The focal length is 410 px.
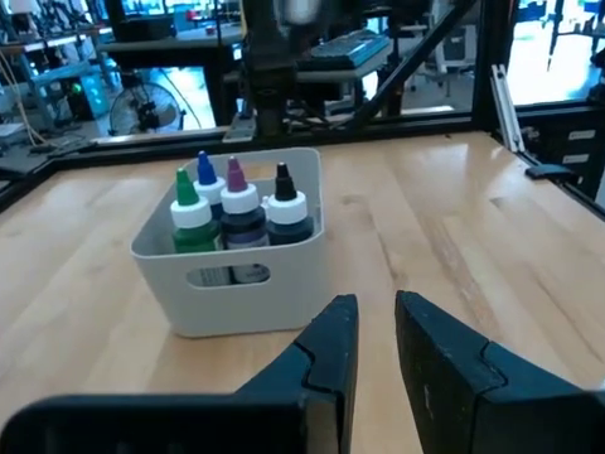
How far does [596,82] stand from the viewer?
672 mm

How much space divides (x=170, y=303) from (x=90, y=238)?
0.829ft

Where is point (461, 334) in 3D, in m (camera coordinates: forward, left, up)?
(0.076, -0.031, -0.021)

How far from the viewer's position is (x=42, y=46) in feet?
13.084

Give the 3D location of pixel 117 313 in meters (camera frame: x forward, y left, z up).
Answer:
(0.362, 0.158, -0.074)

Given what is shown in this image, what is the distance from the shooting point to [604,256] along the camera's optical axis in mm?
348

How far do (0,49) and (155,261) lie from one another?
4499 millimetres

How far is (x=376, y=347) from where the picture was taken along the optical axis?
0.959 feet

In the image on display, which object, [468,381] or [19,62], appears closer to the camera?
[468,381]

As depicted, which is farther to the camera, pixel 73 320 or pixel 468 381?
pixel 73 320

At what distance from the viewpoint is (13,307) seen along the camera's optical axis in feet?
1.280

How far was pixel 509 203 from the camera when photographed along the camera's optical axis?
0.455m

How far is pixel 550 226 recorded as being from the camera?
15.83 inches

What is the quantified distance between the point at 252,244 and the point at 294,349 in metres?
0.242

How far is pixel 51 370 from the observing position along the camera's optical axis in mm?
313

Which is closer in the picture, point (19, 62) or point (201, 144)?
point (201, 144)

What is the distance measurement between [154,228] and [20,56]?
4.509m
